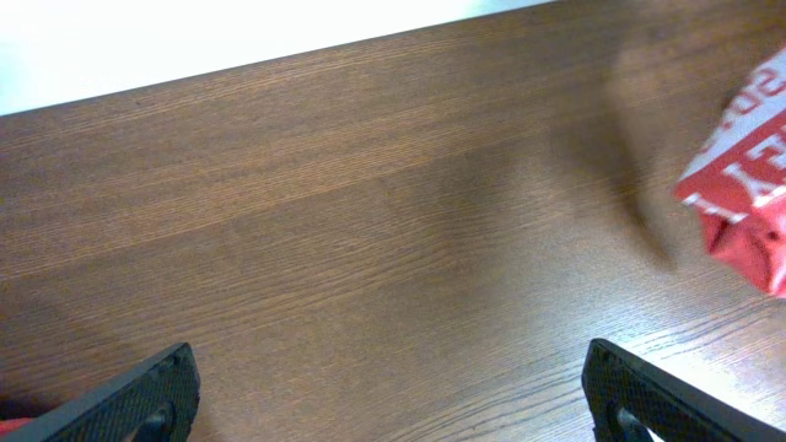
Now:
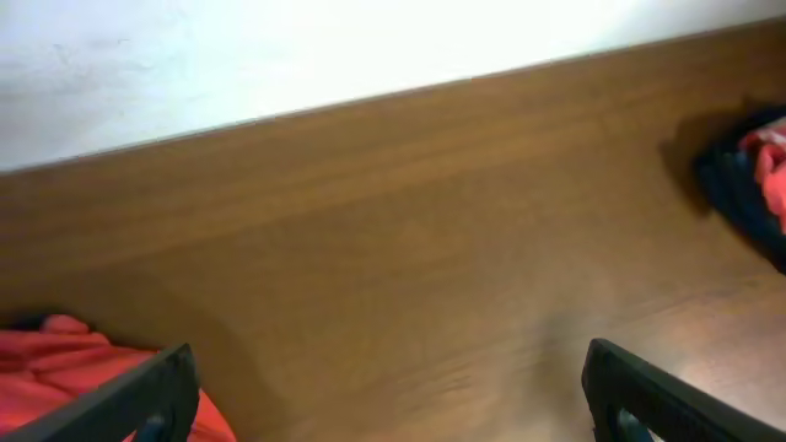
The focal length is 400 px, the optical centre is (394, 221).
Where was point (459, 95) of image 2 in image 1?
[477, 35]
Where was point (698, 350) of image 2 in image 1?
[760, 370]
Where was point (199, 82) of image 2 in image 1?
[86, 17]
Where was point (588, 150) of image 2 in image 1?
[642, 113]
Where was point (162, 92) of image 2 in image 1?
[25, 31]
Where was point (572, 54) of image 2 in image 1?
out of view
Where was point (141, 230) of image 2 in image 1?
[35, 237]
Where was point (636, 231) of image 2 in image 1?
[696, 221]
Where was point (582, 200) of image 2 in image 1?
[632, 182]
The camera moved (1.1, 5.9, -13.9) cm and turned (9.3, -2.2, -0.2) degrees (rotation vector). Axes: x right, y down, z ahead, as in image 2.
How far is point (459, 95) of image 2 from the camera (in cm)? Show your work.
Match in image 1: (477, 35)
Lens distortion: small
Corrected for the turn = (477, 35) rotated by (-9.3, 2.2, 0.2) degrees = (488, 108)
Shift in x = 488 − 459 = 29 px
Pixels from centre = 488 − 394 = 94 px
Depth = (focal length × move right − pixels from centre × move ahead) ÷ shift = (400 × 1.1 − 94 × (-13.9)) ÷ 29 = (440 − (-1306.6)) ÷ 29 = 1746.6 ÷ 29 = 60.2 cm
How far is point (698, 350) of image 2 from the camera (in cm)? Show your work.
Match in image 1: (760, 370)
Lens distortion: small
Corrected for the turn = (760, 370) rotated by (-9.3, 2.2, 0.2) degrees = (821, 459)
Shift in x = 821 − 698 = 123 px
Pixels from centre = 821 − 394 = 427 px
Depth = (focal length × move right − pixels from centre × move ahead) ÷ shift = (400 × 1.1 − 427 × (-13.9)) ÷ 123 = (440 − (-5935.3)) ÷ 123 = 6375.3 ÷ 123 = 51.8 cm
